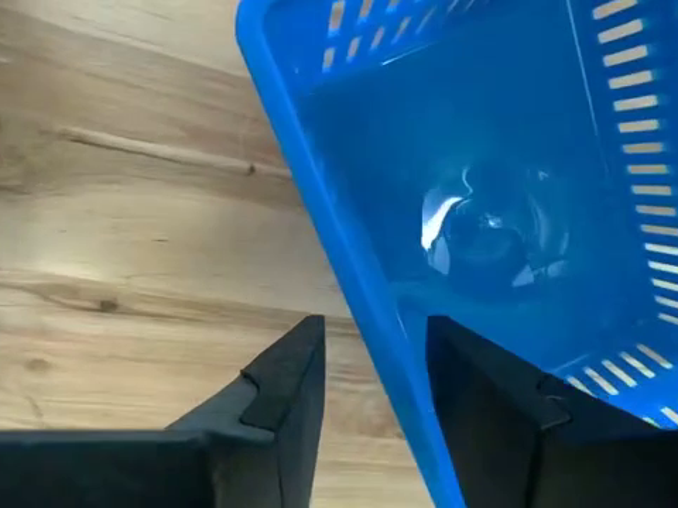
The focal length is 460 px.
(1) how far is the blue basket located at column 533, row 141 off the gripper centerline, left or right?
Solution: From here, 1.9 inches to the right.
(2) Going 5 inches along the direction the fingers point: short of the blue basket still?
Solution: Nope
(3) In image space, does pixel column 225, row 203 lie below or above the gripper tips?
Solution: Pixel column 225, row 203 appears above the gripper tips in the camera image.
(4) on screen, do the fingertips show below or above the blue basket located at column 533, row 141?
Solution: In the camera image, the fingertips are below the blue basket located at column 533, row 141.
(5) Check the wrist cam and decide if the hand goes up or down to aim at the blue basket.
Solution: In the picture, up.
